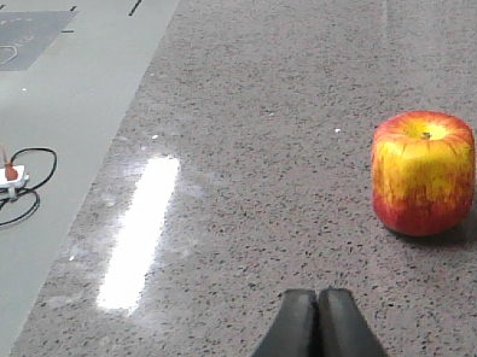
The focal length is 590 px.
Operator: From the tips of the fingers, how far forward along the approach axis is the apple? Give it in mm.
Robot: about 217mm
Operator: How far left or right of the fingertips is the apple? Give it in mm.
Robot: 63mm right
